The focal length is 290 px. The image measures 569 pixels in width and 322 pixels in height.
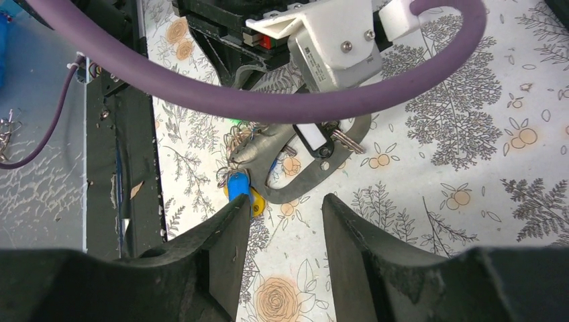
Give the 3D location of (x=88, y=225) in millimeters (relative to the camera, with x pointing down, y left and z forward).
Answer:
(76, 246, 357)

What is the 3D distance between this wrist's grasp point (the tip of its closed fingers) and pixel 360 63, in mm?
81

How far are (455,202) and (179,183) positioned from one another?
0.26m

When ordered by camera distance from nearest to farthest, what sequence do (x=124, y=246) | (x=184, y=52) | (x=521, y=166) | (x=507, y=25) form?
(x=521, y=166), (x=507, y=25), (x=124, y=246), (x=184, y=52)

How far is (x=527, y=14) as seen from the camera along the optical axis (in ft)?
0.71

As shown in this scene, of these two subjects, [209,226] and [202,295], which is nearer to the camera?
[202,295]

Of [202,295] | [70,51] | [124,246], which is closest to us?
[202,295]

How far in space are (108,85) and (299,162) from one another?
322 mm

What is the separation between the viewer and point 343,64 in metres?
0.15

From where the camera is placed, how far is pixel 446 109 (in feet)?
0.73

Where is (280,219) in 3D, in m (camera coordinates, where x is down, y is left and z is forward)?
(0.049, 0.006, 0.257)

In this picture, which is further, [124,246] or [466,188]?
[124,246]

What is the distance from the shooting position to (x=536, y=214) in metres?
0.18

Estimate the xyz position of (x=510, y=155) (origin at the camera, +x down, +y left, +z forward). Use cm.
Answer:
(-0.6, -15.4, 19.8)

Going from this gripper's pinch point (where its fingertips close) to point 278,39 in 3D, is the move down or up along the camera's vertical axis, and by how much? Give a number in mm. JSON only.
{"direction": "up", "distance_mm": 93}

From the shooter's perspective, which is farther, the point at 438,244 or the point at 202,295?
the point at 438,244

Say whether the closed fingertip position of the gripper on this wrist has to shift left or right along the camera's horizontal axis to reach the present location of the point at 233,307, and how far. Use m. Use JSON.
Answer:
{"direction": "left", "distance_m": 0.019}

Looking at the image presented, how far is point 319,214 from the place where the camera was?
0.798ft

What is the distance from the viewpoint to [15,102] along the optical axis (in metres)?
0.53

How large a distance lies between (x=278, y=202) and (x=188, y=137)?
0.14 metres

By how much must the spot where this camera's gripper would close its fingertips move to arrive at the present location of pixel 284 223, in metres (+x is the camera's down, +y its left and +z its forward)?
(0.034, 0.001, 0.105)

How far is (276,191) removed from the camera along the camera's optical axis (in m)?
0.27

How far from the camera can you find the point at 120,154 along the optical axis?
1.213 feet

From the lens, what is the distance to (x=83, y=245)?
352 mm

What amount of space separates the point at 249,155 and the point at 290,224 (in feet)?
0.26

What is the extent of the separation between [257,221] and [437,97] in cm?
18.3

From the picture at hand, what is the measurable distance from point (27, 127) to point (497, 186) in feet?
2.18
